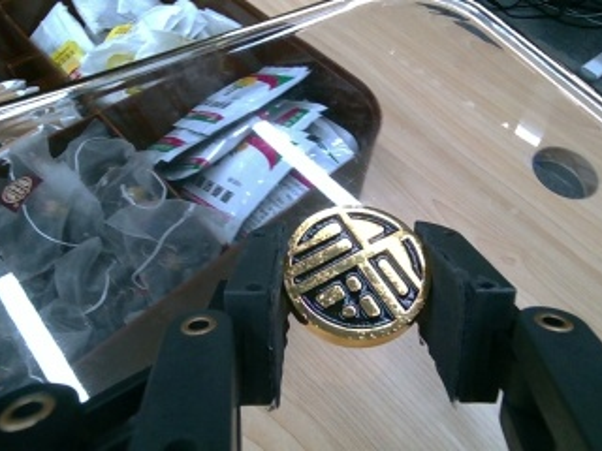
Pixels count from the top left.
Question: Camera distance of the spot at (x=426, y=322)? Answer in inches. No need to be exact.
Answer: 4

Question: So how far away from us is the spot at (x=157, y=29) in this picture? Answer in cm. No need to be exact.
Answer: 28

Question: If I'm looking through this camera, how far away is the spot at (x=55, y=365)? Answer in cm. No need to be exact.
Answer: 16

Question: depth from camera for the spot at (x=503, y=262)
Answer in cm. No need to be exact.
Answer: 26

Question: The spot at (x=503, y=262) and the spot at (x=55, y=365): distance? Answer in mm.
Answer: 248

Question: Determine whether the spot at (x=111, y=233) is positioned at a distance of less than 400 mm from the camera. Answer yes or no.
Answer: Yes

